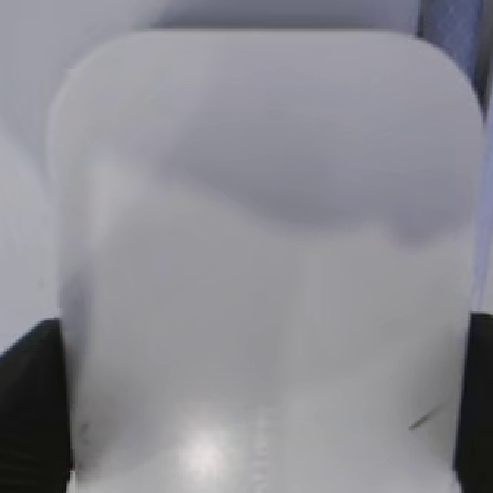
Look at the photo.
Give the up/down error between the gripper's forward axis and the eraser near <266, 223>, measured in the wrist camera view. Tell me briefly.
You need 0.030 metres up.
